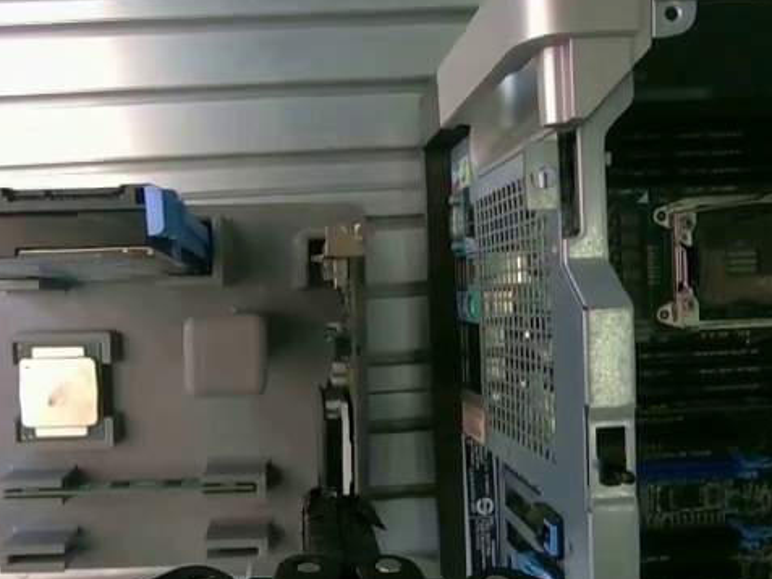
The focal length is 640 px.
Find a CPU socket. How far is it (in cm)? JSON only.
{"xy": [743, 251], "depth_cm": 35.9}
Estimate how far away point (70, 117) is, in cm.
36.7
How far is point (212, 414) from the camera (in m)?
0.369
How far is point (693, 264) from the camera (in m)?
0.359
